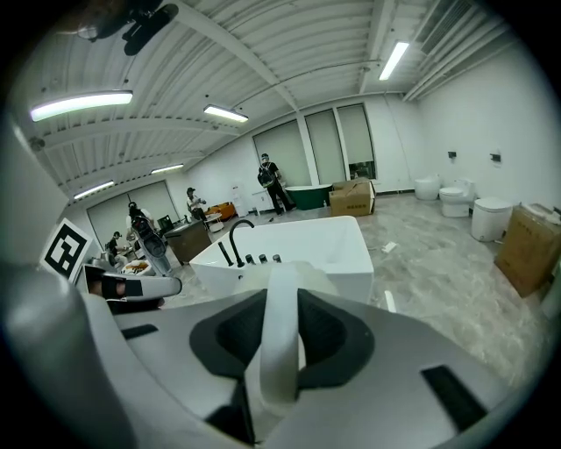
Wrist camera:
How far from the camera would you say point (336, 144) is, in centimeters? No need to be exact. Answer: Around 323 centimeters
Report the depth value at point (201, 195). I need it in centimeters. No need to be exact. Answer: Around 549 centimeters
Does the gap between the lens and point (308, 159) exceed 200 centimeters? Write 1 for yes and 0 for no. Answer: 1
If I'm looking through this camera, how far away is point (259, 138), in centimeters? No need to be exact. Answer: Around 388 centimeters
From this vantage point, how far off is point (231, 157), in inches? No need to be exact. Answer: Around 170 inches
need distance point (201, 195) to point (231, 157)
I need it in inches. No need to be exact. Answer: Around 99 inches
